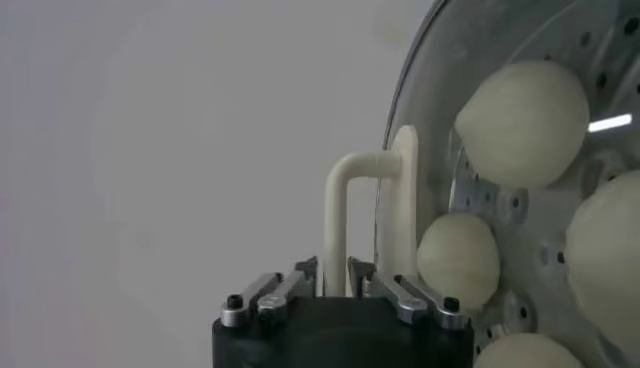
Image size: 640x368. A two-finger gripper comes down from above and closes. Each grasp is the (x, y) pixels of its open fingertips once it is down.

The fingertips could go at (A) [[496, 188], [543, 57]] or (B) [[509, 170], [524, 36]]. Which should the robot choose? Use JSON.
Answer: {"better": "A", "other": "slips"}

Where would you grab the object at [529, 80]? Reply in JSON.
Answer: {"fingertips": [[504, 191], [538, 55]]}

